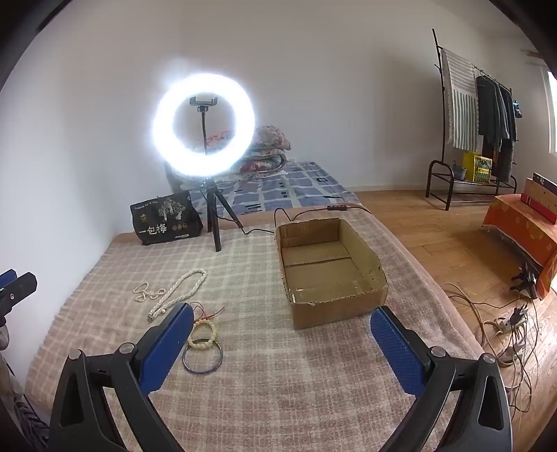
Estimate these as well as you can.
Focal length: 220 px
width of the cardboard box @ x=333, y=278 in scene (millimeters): 192
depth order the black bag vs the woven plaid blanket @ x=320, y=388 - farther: black bag
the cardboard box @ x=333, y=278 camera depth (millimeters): 415
